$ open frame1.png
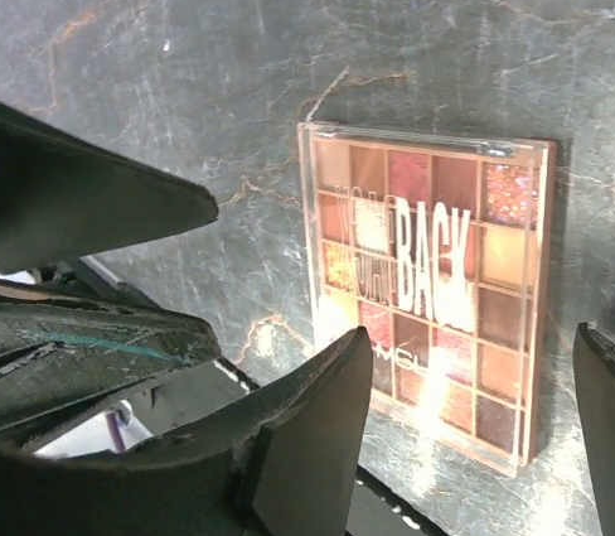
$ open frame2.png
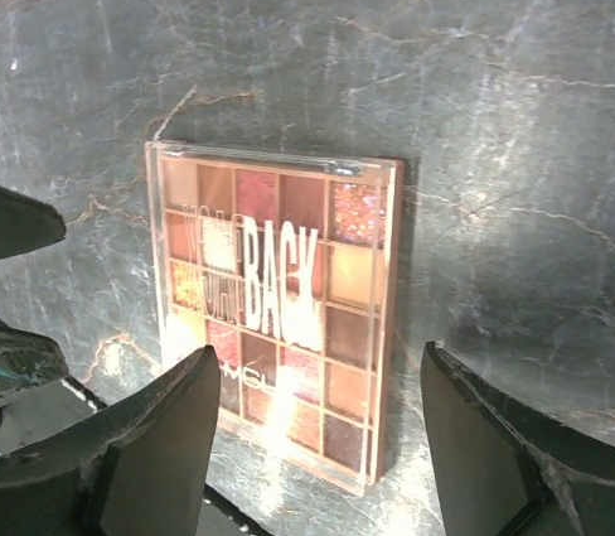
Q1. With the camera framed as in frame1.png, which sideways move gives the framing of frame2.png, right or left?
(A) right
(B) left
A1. (A)

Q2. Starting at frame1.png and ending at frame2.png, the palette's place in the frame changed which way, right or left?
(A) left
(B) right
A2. (A)

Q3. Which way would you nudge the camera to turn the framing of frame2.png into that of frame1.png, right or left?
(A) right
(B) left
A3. (B)

